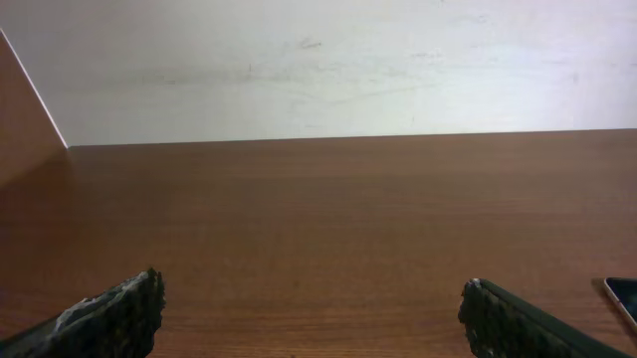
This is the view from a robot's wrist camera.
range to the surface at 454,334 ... 26.3 cm
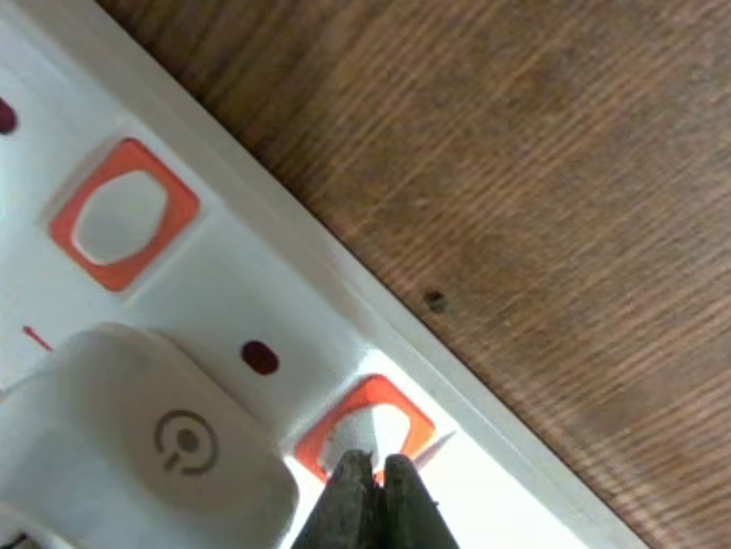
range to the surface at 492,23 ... 9.5 cm
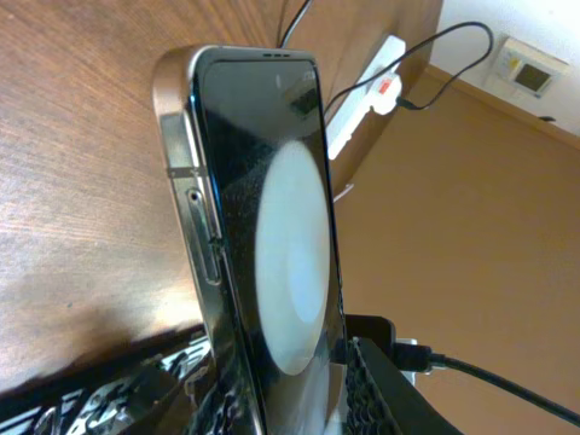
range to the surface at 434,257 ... 89.4 cm
